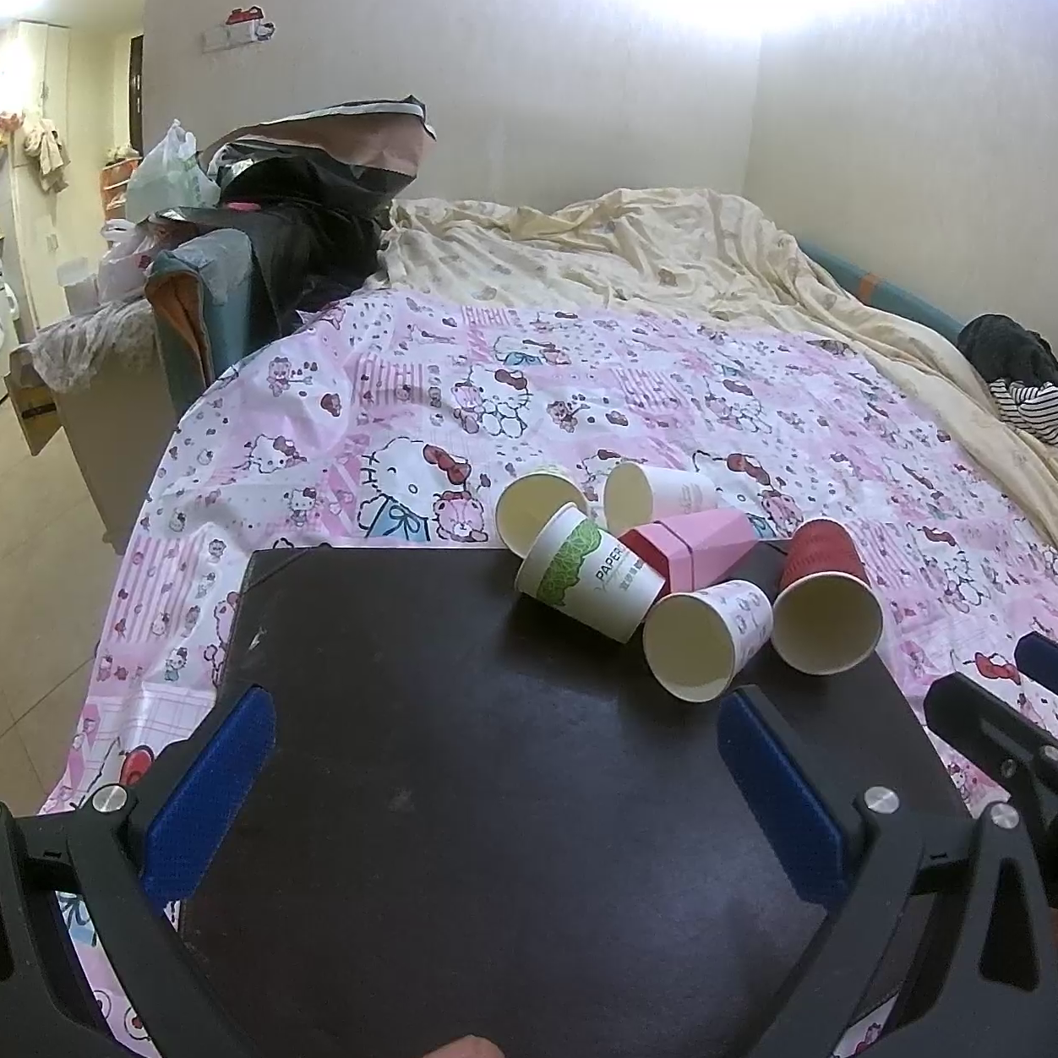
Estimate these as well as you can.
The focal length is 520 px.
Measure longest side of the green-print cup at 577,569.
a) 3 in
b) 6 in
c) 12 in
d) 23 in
a
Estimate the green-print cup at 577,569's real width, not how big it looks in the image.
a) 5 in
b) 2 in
b
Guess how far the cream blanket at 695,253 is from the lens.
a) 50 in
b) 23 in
a
